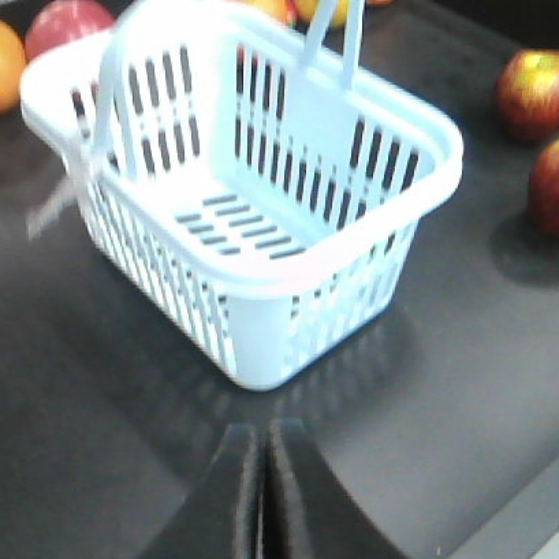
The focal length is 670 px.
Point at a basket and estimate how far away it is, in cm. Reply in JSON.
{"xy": [305, 321], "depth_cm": 42.0}
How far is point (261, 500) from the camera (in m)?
0.097
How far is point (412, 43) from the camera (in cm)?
79.4
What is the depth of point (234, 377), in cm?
46.1
